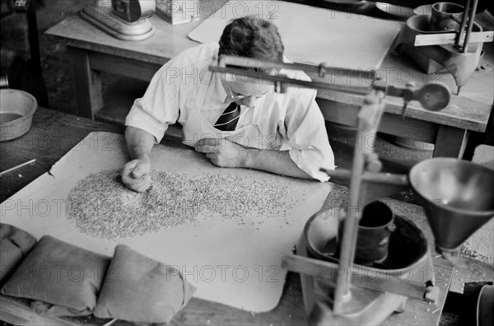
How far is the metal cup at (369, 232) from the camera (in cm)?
154.9
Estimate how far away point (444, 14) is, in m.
2.79
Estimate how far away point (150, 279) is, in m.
1.55
